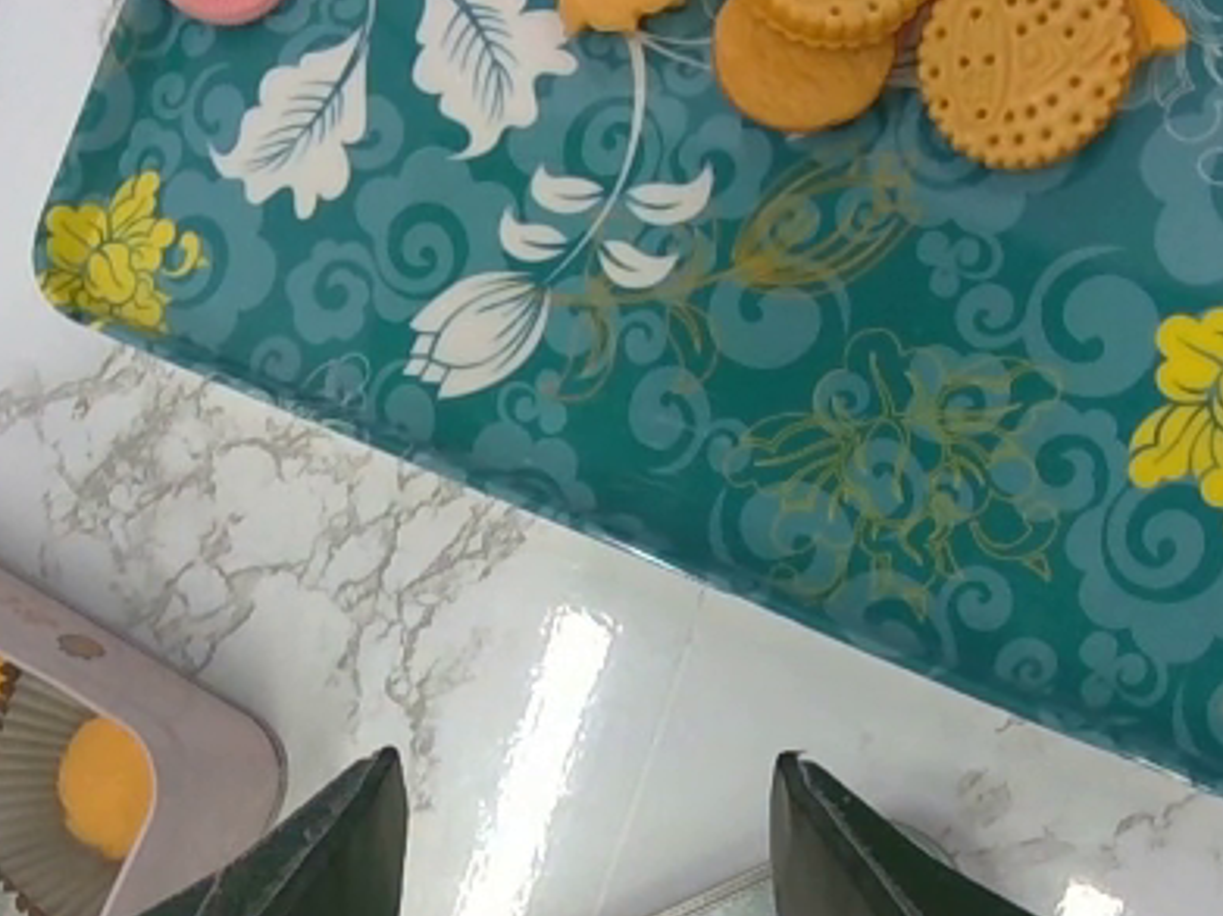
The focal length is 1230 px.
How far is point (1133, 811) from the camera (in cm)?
28.2
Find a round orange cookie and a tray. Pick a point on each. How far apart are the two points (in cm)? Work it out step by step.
Round orange cookie: at (786, 85), depth ≈ 29.0 cm
Tray: at (1136, 439), depth ≈ 28.2 cm
Offset in the image plane ≈ 11.7 cm
Depth offset = 29.0 - 28.2 = 0.8 cm
Total distance = sqrt(offset in the image plane^2 + depth offset^2) = sqrt(11.7^2 + 0.8^2) = 11.7 cm
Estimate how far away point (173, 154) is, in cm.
36.2
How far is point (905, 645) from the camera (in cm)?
29.5
